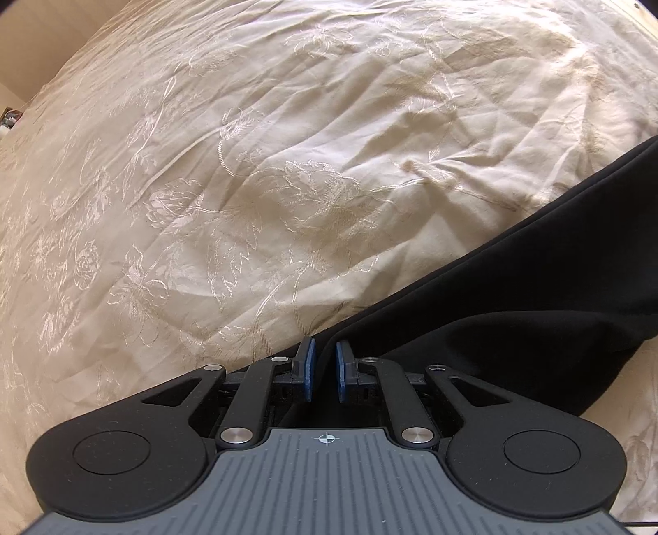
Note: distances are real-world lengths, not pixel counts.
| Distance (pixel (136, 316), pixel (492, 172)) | 30.4 cm |
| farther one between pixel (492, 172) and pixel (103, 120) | Pixel (103, 120) |
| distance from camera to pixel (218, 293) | 21.3 cm |
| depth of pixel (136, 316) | 22.1 cm |
